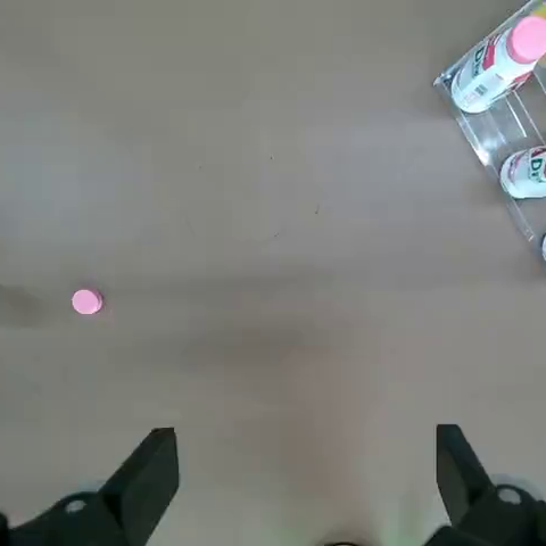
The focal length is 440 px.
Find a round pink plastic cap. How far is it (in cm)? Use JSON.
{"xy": [87, 300], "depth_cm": 65.9}
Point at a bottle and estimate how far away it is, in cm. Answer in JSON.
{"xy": [501, 63], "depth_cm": 45.5}
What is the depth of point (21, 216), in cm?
65.0
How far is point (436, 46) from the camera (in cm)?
61.2
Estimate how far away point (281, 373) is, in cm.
68.8
